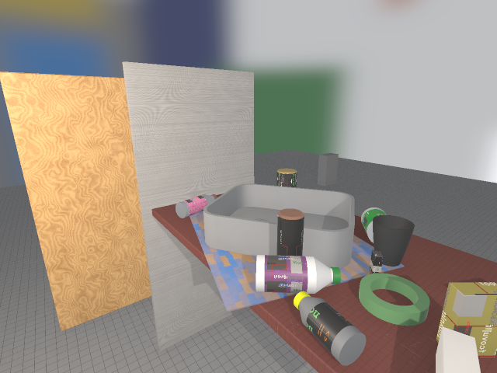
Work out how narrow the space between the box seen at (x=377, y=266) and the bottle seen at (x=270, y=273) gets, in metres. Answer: 0.08
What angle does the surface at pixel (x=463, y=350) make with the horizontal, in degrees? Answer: 0
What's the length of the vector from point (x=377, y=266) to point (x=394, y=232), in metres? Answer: 0.08
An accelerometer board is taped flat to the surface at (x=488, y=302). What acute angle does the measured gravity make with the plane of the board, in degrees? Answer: 0
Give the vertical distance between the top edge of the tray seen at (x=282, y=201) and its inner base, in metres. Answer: 0.08
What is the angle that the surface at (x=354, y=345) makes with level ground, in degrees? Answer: 90
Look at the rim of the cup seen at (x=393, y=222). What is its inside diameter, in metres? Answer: 0.08
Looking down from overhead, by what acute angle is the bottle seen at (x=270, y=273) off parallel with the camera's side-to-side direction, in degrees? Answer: 4
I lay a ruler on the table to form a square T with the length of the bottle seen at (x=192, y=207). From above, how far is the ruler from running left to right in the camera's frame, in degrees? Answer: 37
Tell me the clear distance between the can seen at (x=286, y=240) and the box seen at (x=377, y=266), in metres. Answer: 0.14
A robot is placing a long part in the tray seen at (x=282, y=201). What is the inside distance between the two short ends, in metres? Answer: 0.35
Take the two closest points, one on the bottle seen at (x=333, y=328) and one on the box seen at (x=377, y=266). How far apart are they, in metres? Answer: 0.16
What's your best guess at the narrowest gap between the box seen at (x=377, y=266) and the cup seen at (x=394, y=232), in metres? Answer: 0.03
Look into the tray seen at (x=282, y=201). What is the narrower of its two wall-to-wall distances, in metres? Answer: 0.28
